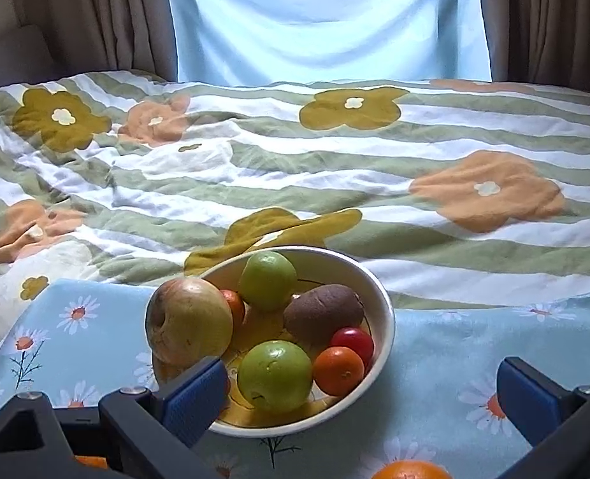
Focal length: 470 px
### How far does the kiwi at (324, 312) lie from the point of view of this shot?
That's 371 mm.

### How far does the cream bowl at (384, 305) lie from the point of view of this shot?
That's 371 mm.

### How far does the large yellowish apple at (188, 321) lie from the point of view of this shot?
That's 333 mm.

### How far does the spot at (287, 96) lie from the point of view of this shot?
That's 1264 mm.

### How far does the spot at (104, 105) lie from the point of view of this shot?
That's 1412 mm.

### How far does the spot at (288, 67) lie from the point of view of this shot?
That's 1616 mm.

